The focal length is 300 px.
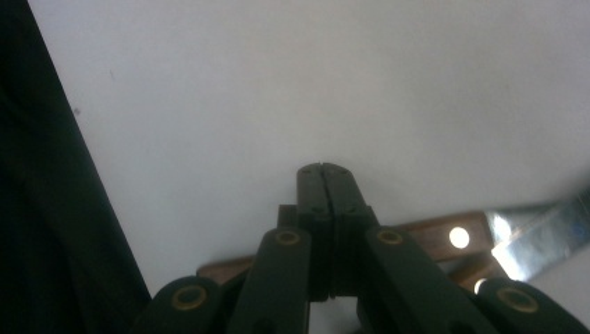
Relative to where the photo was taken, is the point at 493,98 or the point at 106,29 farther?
the point at 106,29

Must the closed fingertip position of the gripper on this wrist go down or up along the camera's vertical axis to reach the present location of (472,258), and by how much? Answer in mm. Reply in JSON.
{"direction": "down", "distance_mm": 20}

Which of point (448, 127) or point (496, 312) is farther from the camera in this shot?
point (448, 127)

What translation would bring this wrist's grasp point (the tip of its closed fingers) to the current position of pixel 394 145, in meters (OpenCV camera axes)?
(0.029, -0.015, 0.001)

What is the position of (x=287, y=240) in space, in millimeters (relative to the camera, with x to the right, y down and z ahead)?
(-2, 16, 68)

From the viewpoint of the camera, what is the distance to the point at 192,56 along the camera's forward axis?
130mm

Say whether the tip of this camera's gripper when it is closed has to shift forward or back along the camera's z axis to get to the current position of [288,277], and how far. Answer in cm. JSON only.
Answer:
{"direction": "back", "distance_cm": 5.8}

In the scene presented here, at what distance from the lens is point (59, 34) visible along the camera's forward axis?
141mm

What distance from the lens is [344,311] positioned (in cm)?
9.6

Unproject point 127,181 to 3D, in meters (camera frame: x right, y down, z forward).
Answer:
(-0.070, 0.006, 0.125)

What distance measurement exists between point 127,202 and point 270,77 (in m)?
0.078

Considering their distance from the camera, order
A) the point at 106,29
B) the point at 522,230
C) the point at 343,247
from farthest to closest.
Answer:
the point at 106,29 > the point at 522,230 > the point at 343,247

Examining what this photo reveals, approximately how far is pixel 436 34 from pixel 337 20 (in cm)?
3.9

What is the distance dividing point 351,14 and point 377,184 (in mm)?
70

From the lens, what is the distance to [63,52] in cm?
13.9

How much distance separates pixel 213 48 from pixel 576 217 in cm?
14.9

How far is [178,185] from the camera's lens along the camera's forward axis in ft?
0.400

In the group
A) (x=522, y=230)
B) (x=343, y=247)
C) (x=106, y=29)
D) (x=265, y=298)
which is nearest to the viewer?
(x=265, y=298)

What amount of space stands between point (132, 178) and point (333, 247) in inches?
3.66

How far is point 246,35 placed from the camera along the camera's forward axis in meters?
0.128

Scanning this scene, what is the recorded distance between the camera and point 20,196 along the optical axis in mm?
135

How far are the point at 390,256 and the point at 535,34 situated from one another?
0.110 m

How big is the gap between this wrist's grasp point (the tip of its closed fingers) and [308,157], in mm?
12

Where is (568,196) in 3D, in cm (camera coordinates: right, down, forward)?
(9.4, 1.0, 10.3)

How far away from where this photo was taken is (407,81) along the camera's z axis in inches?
4.57

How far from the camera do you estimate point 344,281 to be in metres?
0.075

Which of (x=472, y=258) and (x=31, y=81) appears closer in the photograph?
(x=472, y=258)
